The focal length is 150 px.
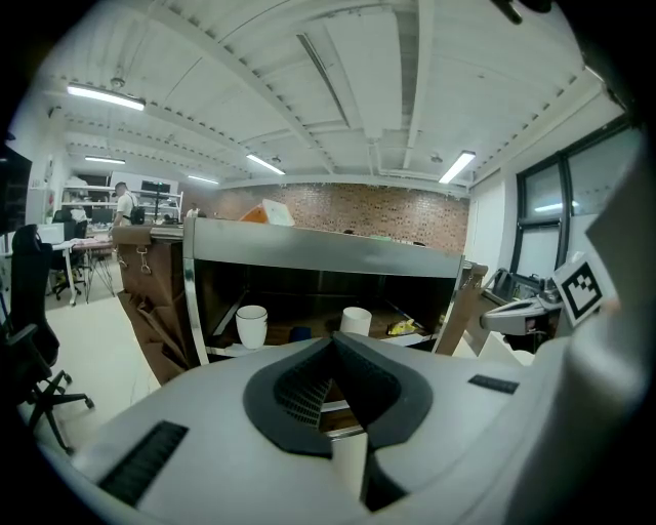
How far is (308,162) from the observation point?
11.377 ft

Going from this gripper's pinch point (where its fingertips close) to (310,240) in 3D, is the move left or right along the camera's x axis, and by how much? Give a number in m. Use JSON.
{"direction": "left", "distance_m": 0.044}

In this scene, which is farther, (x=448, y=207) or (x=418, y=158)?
(x=448, y=207)

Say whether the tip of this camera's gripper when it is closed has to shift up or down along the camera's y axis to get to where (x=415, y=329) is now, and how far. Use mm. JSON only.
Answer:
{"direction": "down", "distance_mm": 212}

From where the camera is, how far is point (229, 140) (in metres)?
2.434

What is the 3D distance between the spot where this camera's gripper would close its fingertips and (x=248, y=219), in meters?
0.329

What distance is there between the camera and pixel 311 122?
2.034m

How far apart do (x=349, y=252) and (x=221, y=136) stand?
3.885m

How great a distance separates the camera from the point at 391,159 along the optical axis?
2739mm

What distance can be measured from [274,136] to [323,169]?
158.1 centimetres

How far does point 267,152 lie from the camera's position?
121.12 inches

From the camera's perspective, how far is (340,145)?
8.577 feet

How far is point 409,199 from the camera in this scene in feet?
10.728

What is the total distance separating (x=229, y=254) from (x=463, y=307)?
0.838 m

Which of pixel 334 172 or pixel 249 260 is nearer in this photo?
pixel 249 260

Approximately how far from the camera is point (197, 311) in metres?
0.261

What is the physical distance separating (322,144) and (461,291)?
3356 millimetres

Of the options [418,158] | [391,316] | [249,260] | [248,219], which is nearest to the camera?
[249,260]

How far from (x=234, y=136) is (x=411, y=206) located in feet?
13.671

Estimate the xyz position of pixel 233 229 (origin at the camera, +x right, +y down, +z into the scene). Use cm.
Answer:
(-17.2, -5.7, 24.8)

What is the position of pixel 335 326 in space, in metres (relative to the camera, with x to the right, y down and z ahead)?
(0.020, 0.222, 0.500)

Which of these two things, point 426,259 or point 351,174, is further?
point 351,174

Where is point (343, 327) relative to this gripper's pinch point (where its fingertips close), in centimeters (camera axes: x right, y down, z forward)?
(3.4, 14.3, 32.4)

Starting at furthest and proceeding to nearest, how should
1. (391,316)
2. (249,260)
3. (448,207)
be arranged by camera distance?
1. (448,207)
2. (391,316)
3. (249,260)

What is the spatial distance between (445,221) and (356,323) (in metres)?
3.869

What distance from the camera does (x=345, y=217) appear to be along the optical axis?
12.171 ft

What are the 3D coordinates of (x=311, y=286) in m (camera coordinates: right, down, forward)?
(-0.093, 0.129, 0.769)
